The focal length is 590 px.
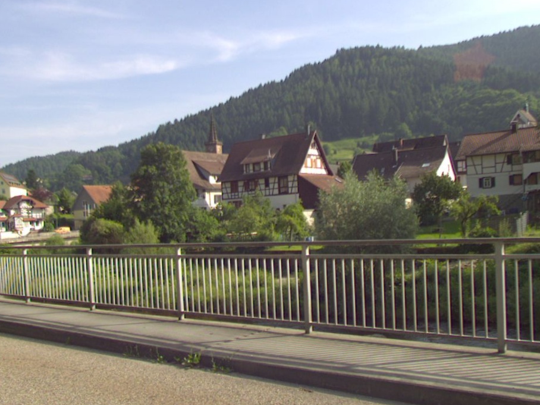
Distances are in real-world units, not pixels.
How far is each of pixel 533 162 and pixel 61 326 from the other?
7138cm

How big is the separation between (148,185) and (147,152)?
12.8ft

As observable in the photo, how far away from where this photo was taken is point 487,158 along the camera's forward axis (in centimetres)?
7574

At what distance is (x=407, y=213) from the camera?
127 ft

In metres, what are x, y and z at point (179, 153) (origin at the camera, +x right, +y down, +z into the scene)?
(-10.22, -5.35, 65.91)

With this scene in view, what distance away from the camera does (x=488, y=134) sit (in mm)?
79606

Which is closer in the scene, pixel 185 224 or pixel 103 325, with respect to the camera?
pixel 103 325

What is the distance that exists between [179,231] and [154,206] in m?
3.88

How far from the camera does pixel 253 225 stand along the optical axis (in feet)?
195

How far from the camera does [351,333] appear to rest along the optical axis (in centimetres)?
755

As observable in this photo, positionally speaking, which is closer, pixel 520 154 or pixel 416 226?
pixel 416 226

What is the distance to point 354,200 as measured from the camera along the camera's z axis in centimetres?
3751

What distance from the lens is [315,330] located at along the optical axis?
7925mm

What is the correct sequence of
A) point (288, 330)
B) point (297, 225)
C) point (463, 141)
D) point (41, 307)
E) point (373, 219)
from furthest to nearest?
point (463, 141)
point (297, 225)
point (373, 219)
point (41, 307)
point (288, 330)

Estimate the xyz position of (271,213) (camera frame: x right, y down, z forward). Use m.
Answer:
(0.01, 1.30, 73.15)

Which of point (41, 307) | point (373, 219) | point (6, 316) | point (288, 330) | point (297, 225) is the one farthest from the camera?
point (297, 225)

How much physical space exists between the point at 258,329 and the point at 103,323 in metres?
2.70

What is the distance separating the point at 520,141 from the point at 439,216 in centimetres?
1525

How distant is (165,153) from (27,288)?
55132 mm

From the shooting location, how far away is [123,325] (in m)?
8.99

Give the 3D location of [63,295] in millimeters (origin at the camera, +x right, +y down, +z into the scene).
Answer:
(-4044, 1768, 11196)

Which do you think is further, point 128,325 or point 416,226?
point 416,226

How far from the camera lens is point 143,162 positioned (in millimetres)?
66278
